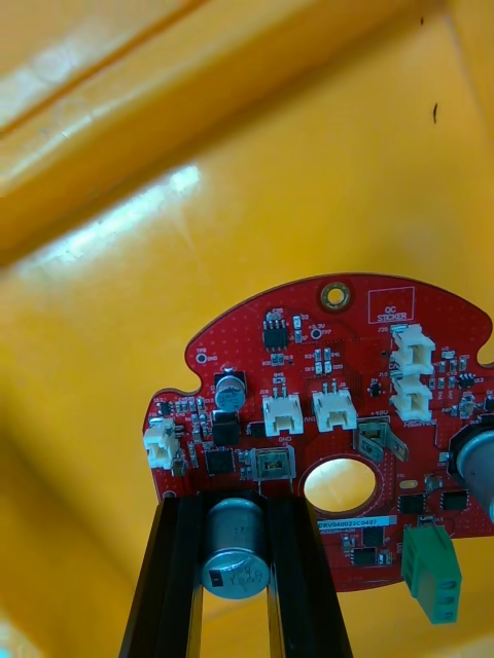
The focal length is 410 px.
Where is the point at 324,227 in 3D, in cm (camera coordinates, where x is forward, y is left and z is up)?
(20.0, -4.3, 4.5)

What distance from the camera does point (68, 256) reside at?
20.4 cm

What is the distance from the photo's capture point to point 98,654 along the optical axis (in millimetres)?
232

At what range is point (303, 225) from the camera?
200mm

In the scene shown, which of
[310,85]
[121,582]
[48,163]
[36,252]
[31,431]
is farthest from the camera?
[121,582]

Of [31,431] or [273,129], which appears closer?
[273,129]

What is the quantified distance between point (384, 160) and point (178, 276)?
0.114m

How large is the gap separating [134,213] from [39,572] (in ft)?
0.663

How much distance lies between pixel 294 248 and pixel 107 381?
0.125m

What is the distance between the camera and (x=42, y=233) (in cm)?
19.8

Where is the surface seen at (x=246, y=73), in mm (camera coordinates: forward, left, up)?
(146, -3, 90)

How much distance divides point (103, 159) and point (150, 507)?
20.2 centimetres

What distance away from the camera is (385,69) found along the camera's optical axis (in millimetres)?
179

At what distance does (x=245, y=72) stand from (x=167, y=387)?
156 mm

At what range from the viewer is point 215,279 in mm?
208

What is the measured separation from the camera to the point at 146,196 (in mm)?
195

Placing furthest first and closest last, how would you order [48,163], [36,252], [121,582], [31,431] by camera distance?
[121,582] → [31,431] → [36,252] → [48,163]

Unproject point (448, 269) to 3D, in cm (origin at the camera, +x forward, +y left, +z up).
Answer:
(20.6, -10.8, 2.5)

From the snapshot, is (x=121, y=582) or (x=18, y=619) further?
(x=121, y=582)

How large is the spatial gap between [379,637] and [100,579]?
0.170m

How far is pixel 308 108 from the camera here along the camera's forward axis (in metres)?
0.184

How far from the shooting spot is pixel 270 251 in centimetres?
20.3
